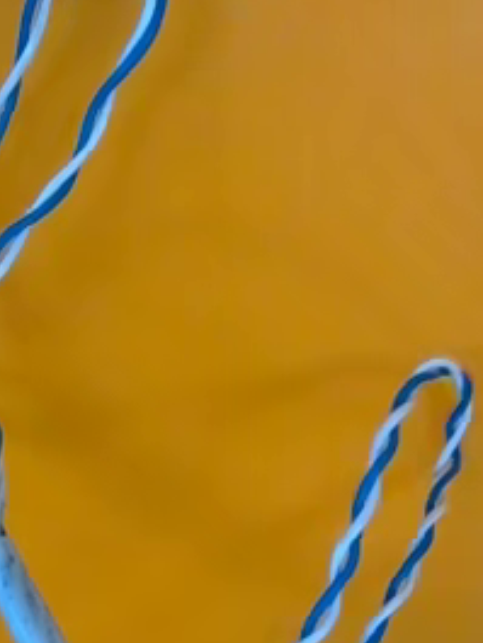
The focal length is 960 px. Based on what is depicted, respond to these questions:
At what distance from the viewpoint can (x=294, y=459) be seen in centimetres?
13.0

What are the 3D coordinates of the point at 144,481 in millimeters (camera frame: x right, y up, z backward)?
(-13, -22, -129)

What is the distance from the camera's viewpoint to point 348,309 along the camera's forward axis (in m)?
0.127

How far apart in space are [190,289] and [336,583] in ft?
0.152

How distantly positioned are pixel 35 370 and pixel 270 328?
0.102 ft

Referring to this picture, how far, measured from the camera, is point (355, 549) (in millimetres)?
133

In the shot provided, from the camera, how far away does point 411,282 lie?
0.127 m

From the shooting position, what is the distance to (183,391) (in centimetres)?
12.7

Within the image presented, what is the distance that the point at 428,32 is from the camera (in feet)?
0.398

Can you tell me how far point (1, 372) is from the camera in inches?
4.91

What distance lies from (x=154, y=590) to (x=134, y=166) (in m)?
0.058

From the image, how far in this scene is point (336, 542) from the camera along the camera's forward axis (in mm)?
133

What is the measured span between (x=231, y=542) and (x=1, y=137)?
6.1cm

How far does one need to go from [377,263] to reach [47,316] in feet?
0.138

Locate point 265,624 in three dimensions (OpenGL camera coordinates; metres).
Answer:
(0.004, -0.044, -0.135)

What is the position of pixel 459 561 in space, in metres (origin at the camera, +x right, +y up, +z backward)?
(0.031, -0.034, -0.135)

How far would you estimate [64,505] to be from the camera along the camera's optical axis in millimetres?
129

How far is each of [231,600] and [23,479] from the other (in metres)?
0.034
